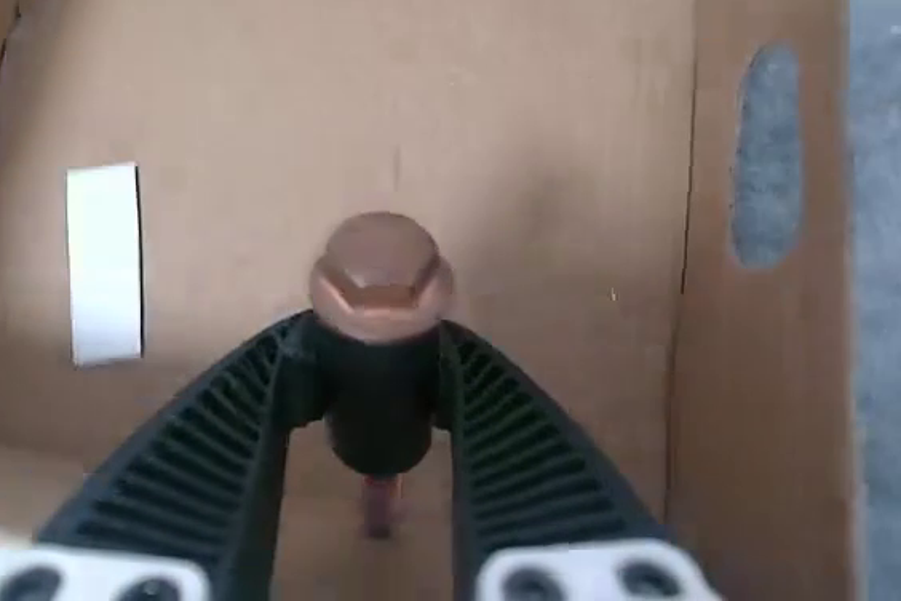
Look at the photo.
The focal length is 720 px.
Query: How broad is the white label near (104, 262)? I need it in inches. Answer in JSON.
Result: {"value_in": 0.7}
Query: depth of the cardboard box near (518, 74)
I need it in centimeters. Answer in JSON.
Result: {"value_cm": 20.5}
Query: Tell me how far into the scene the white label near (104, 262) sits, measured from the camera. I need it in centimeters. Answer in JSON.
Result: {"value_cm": 19.2}
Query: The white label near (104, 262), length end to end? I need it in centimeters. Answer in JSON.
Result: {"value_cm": 5.4}
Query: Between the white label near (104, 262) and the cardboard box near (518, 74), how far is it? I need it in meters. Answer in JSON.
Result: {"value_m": 0.124}
